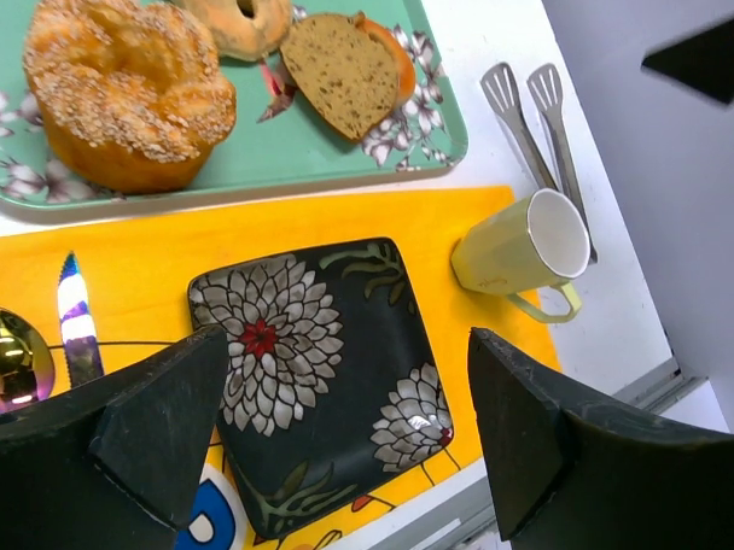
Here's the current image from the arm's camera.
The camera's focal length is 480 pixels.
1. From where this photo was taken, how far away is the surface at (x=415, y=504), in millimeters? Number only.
404
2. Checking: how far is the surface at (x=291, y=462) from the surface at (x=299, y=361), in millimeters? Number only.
75
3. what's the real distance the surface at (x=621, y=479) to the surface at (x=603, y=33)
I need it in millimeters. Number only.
843
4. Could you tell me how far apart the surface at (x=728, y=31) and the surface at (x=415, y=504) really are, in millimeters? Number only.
436
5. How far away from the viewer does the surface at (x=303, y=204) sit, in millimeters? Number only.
412
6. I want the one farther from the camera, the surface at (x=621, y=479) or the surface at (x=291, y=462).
surface at (x=291, y=462)
